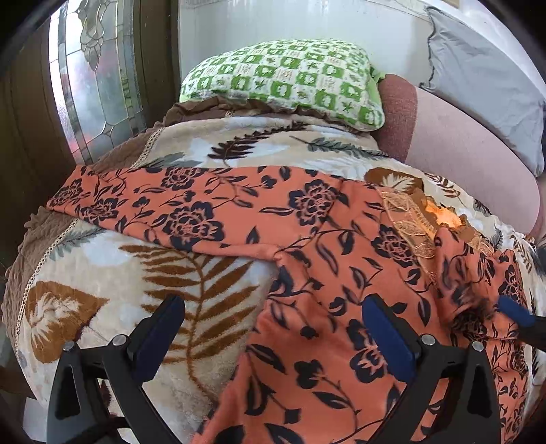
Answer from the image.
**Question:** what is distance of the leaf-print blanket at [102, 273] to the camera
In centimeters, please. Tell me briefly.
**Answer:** The leaf-print blanket at [102, 273] is at a depth of 16.9 cm.

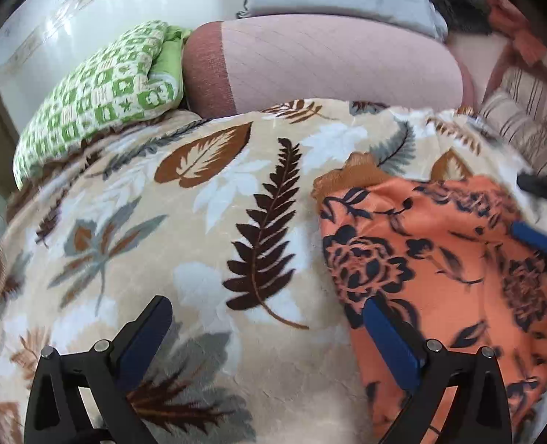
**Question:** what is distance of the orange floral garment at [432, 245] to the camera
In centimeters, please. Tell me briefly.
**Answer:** The orange floral garment at [432, 245] is at a depth of 12.9 cm.

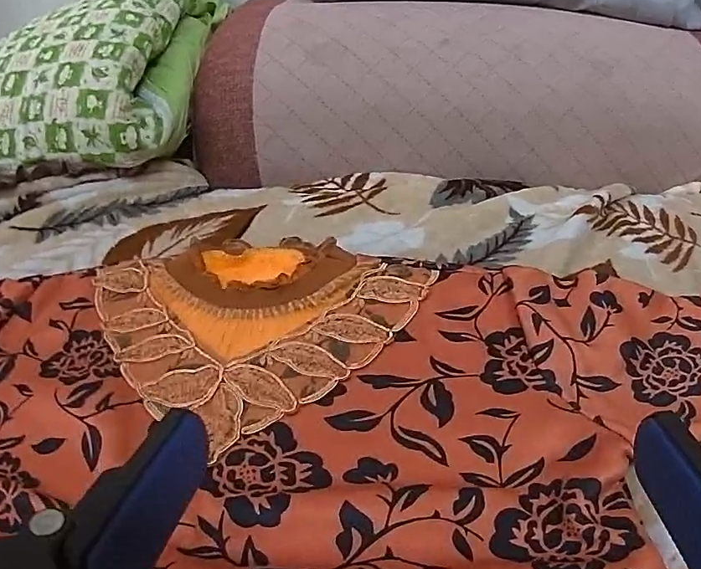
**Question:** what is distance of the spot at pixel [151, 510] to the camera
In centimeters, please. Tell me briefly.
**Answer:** The spot at pixel [151, 510] is at a depth of 8.8 cm.

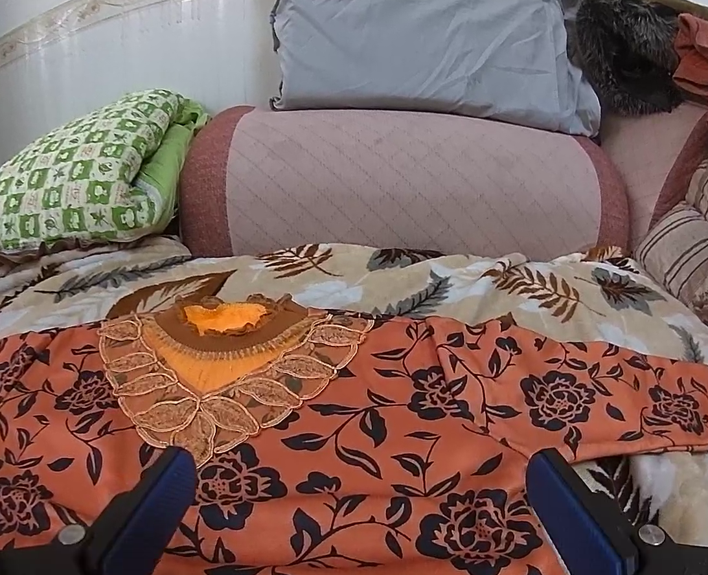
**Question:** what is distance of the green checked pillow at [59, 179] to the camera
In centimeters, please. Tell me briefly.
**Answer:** The green checked pillow at [59, 179] is at a depth of 47.6 cm.

